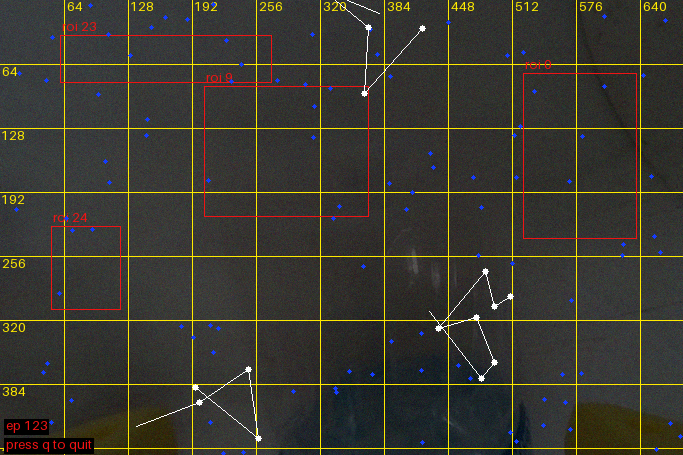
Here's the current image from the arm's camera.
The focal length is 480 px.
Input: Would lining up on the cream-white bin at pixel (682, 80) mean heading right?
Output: Yep
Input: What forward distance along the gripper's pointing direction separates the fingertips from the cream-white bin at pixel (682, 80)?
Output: 0.058 metres
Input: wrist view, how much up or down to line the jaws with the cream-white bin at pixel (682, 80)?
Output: Up by 0.059 metres
